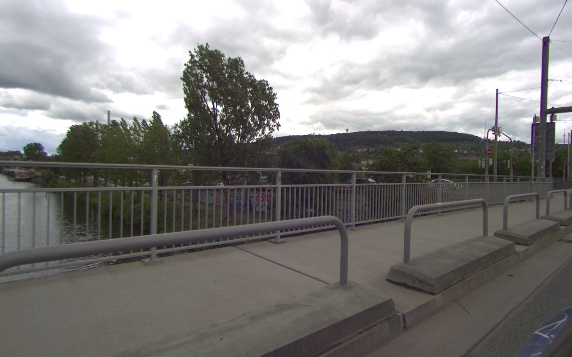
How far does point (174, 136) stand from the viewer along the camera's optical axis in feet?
180

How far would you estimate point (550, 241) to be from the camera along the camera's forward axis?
7.16 m

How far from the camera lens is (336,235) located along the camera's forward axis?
1461 inches

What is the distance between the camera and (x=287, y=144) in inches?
1467

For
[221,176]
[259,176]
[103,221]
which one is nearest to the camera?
[103,221]

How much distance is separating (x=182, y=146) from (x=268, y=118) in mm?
21347

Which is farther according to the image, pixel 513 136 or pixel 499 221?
pixel 513 136

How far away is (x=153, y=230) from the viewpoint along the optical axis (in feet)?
174

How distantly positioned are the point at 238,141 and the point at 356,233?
1931 cm

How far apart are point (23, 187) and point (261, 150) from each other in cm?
5074

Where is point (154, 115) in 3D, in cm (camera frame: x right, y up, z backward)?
(-2971, 1375, -7279)

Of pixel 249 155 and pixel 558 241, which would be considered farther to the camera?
pixel 249 155

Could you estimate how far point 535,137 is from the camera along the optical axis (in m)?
21.6

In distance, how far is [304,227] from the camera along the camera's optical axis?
42.0 m

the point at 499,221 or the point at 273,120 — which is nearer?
the point at 499,221

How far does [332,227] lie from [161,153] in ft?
131

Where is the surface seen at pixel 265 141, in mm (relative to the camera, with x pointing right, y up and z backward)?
(-2984, 5358, -47725)

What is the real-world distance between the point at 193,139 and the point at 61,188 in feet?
143

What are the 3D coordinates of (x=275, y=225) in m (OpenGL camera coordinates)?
(-1.17, -4.85, -34.85)

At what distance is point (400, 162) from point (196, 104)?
2734 centimetres

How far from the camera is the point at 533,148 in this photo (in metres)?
21.6

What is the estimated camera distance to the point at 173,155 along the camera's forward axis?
63090 mm

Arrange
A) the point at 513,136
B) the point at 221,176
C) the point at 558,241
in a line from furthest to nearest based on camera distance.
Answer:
the point at 221,176 → the point at 513,136 → the point at 558,241
